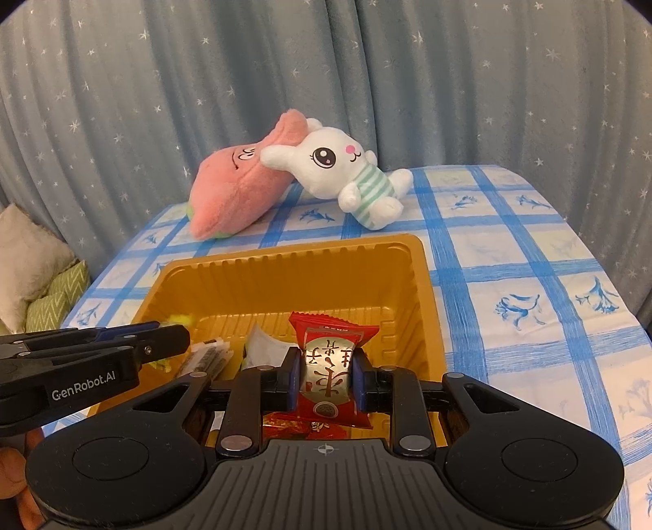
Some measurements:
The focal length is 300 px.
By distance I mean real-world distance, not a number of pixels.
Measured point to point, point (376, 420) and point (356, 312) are 0.12 m apart.
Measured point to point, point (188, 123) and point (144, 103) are 0.13 m apart.
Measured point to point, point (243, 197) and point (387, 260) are 0.24 m apart.
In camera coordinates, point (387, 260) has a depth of 0.26 m.
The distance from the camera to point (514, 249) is 0.32 m.
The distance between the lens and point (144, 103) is 0.52 m.
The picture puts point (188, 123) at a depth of 0.57 m.
